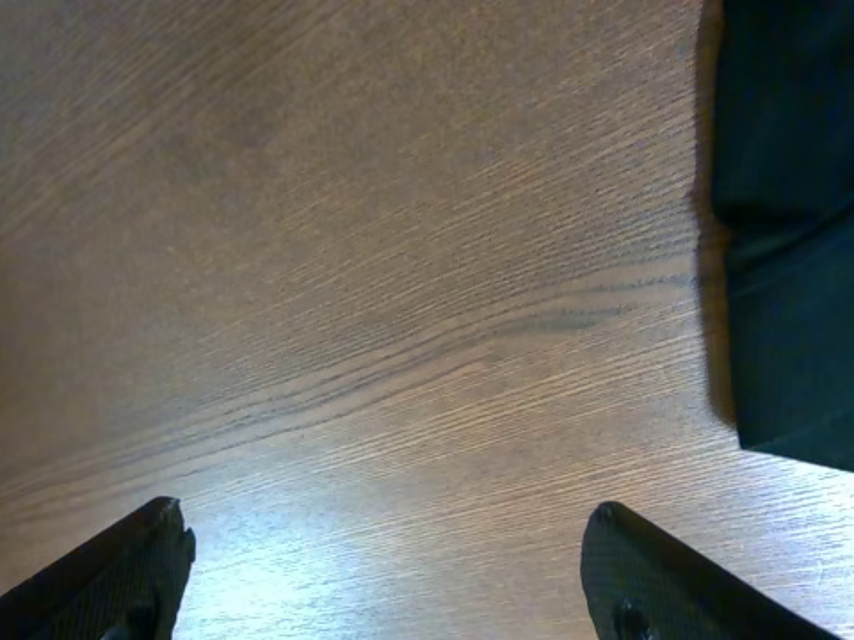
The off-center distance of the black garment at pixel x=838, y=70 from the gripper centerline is 15.2 cm to the right.
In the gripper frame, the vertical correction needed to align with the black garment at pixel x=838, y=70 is 6.7 cm up.
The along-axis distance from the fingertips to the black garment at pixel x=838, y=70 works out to 13.9 cm.
